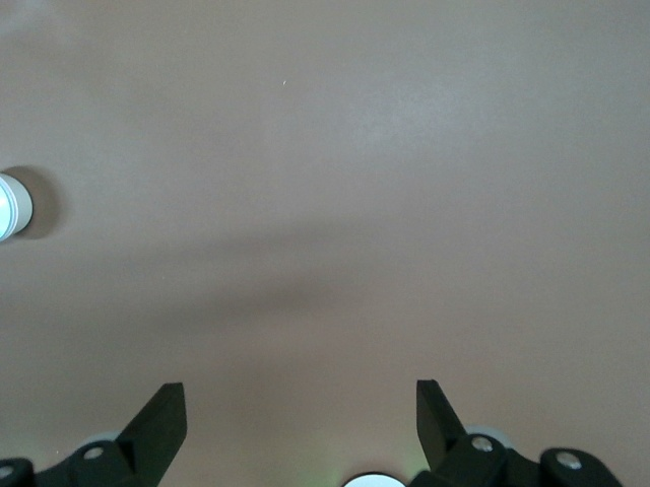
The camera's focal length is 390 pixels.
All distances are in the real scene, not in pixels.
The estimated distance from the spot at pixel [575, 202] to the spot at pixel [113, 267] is 75.0 centimetres.
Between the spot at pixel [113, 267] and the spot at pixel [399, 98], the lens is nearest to the spot at pixel [399, 98].
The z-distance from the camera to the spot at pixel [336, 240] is 62.6 centimetres.
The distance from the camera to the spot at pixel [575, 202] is 59.2 centimetres.
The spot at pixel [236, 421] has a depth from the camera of 71.5 centimetres.
